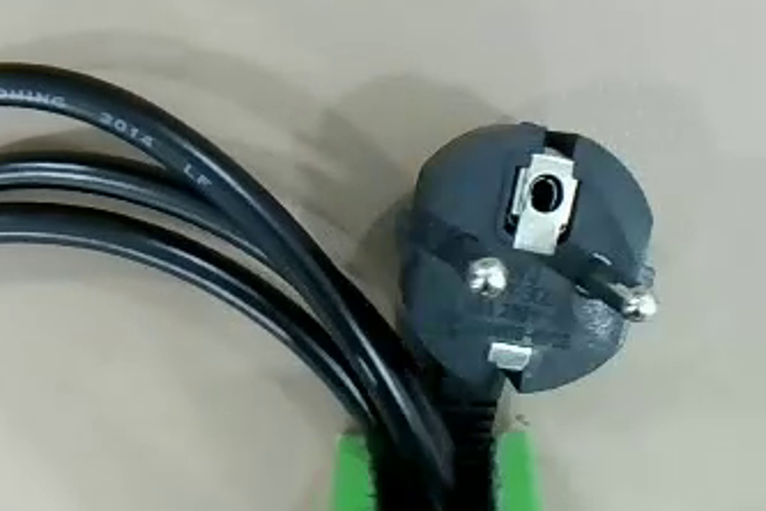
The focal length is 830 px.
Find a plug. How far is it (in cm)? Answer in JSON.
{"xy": [525, 261], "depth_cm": 10.9}
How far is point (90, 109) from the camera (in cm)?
11.5
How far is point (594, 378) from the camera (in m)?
0.15
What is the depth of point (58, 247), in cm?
13.3
